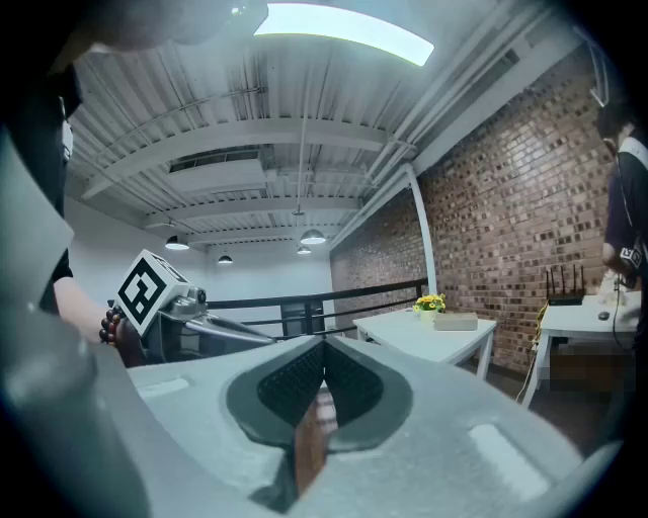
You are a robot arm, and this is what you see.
**Question:** What distance is point (323, 125) from the camera at? Use meters.
**Answer:** That's 1.46 m.

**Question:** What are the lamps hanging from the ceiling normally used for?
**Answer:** They are normally used to light up the room.

**Question:** please estimate depth for the box at (455, 322)
Use meters.
**Answer:** Approximately 0.64 m.

**Question:** Using depth, how far is the box at (455, 322) from point (411, 256)? Use meters.
**Answer:** The distance is about 1.63 m.

**Question:** Which object lies further away from the lens, point (444, 331) or point (205, 251)?
**Answer:** The more distant is point (205, 251).

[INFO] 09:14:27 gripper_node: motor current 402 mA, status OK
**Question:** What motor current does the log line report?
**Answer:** 402 mA

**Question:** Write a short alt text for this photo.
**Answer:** Wide-angle view over a gripper's dark jaws in a room with white tables, a brick wall and a white beamed ceiling.

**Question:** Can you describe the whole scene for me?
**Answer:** The view looks past a gripper with dark jaws into a room with a white beamed ceiling, hanging lamps and a brick wall on the right. Two white tables stand near the wall, one with yellow flowers on it, and a dark railing runs behind. A person is partly visible on each side, and a white cube with a black square-patterned marker is on the left.

